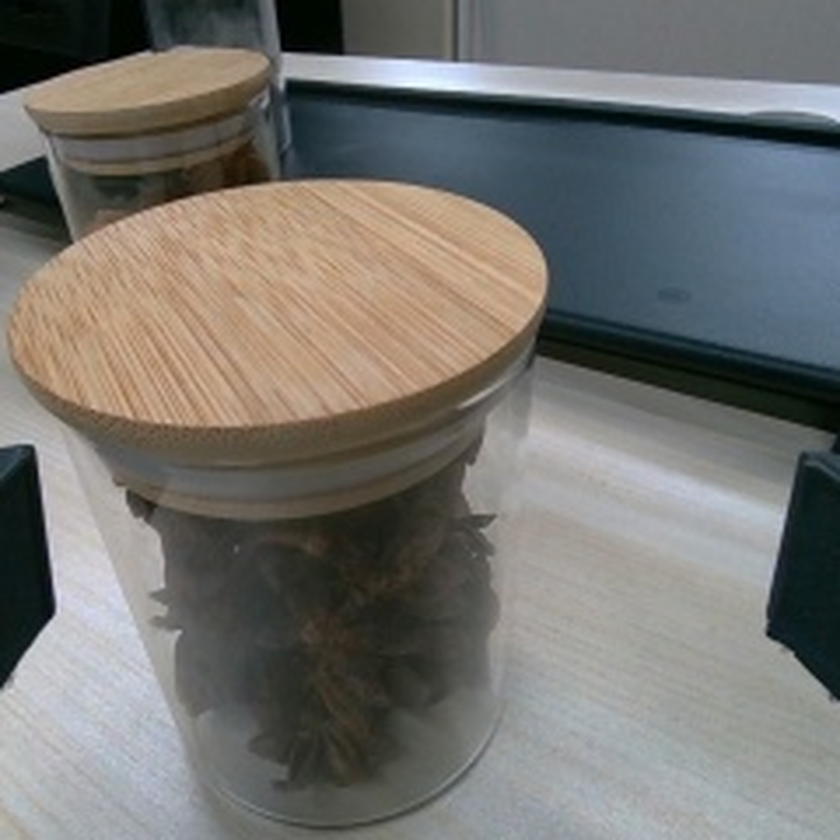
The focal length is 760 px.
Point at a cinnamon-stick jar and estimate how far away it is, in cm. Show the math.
Location: (152, 120)
Edge pixels: (49, 161), (267, 98)
Apparent size = √((267 − 49)² + (161 − 98)²) = 227 px
Actual size ≈ 5.6 cm
Distance = focal length × actual size ÷ apparent size = 760 × 5.6 ÷ 227 = 18.7 cm
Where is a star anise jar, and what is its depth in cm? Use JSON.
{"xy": [271, 341], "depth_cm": 7.9}
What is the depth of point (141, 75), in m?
0.199
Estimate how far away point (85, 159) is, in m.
0.179
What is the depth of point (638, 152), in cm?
36.3
